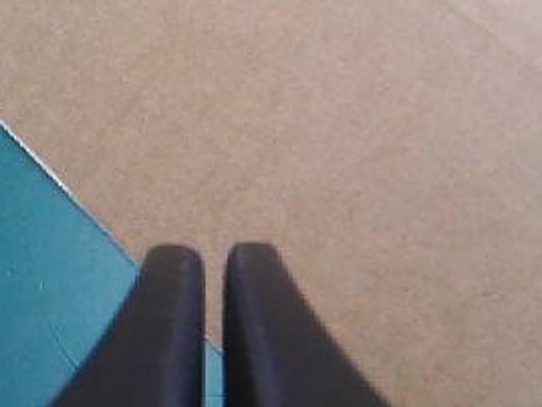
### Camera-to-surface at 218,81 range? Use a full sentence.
The surface at 218,81 lies at roughly 257 mm from the camera.

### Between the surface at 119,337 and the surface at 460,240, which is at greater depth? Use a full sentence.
Between the surface at 119,337 and the surface at 460,240, the one lying at greater depth is the surface at 460,240.

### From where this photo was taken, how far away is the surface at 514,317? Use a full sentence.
The camera sees the surface at 514,317 at a depth of 242 mm.

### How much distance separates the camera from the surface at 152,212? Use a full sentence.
Along the camera's viewing axis, the surface at 152,212 is 251 mm out.

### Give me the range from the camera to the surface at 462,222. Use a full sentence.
Looking through the camera, the surface at 462,222 is about 247 mm away.

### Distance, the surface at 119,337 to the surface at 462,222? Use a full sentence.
The straight-line distance between the surface at 119,337 and the surface at 462,222 is 162 mm.

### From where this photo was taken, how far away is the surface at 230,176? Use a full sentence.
Relative to the camera, the surface at 230,176 sits at a depth of 252 mm.

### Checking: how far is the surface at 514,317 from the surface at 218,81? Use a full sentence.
The estimated distance from the surface at 218,81 to the surface at 514,317 is 91 mm.

